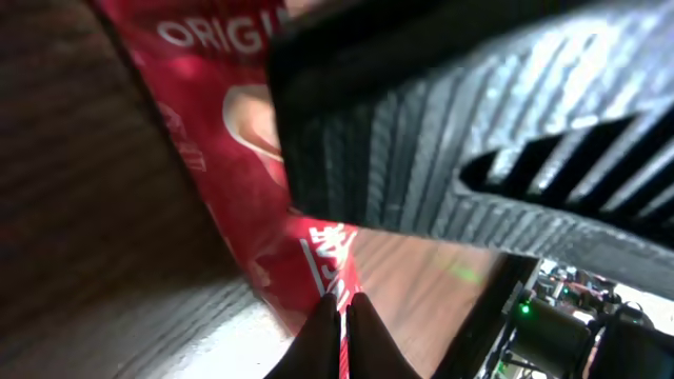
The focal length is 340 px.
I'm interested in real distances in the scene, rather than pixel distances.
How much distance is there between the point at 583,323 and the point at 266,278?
14.61 inches

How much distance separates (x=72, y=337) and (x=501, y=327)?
0.360m

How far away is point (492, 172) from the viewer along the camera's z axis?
31mm

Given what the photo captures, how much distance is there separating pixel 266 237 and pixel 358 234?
5.2cm

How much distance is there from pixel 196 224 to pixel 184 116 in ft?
0.079

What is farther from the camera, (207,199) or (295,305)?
(295,305)

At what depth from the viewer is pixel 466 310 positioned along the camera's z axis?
0.315 m

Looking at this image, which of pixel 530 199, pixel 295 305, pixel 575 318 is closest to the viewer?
pixel 530 199

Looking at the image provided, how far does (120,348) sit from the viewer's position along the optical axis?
2.69 inches

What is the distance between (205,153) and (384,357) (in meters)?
0.049

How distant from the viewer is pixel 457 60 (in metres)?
0.025

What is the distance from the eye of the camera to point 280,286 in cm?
8.7

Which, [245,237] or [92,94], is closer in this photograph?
[92,94]

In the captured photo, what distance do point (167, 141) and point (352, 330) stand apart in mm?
53

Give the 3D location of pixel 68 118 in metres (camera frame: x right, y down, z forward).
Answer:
(-0.040, -0.011, 0.050)

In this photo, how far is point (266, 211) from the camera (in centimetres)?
7.3

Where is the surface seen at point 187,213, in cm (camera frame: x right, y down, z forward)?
(-3.1, 0.5, 7.0)

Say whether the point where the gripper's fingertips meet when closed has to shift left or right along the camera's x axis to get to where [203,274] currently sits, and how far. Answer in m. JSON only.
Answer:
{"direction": "left", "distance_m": 0.030}

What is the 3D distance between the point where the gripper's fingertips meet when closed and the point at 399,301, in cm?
9.3

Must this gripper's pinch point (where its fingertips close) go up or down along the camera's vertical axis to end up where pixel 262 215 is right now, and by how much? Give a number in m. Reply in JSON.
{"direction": "up", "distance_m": 0.028}

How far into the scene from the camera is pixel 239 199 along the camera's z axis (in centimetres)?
7.0

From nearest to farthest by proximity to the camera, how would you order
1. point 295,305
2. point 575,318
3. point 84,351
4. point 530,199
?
point 530,199
point 84,351
point 295,305
point 575,318

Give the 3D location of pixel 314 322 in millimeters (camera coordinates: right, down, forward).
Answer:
(-6, 29, 75)

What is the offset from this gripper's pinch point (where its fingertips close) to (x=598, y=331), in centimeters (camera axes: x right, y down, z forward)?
(24.3, 9.8, 22.1)

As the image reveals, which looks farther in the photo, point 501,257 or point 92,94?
point 501,257

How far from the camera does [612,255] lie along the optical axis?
0.129 ft

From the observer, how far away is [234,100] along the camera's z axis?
6.1cm
